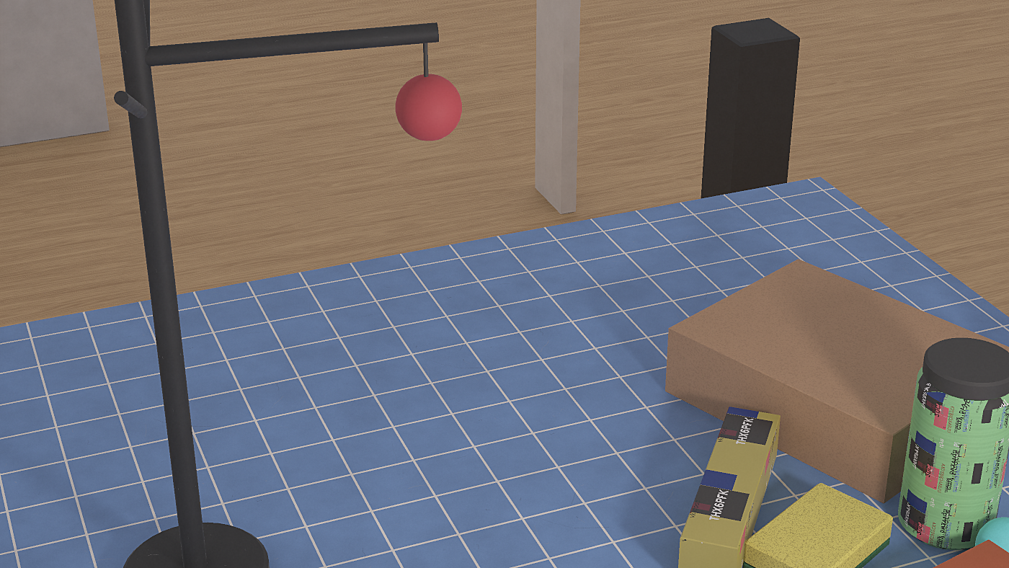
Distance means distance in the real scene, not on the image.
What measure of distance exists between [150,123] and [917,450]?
1.968 feet

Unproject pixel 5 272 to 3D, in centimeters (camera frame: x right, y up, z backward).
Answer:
(-101.0, 2.3, -329.3)

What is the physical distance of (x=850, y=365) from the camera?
1.330 meters

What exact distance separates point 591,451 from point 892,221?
2.300 m

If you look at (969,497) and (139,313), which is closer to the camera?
(969,497)

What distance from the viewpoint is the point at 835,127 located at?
3.931m

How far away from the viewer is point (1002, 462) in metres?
1.189

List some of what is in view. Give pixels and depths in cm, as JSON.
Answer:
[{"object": "sponge", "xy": [820, 533], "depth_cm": 119.7}, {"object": "box", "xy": [814, 369], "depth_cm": 132.4}]

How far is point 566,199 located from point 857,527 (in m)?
2.331

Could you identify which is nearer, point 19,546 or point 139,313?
point 19,546

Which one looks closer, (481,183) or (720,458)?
(720,458)

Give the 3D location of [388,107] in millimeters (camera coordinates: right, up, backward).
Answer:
(-289, 438, -4046)

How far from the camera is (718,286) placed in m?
1.581

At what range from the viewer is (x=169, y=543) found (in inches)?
47.54

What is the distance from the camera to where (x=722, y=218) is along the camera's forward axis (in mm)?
1710

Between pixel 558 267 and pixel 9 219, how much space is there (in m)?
2.199

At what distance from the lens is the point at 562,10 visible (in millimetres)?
3300

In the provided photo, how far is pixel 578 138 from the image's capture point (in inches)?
152.77
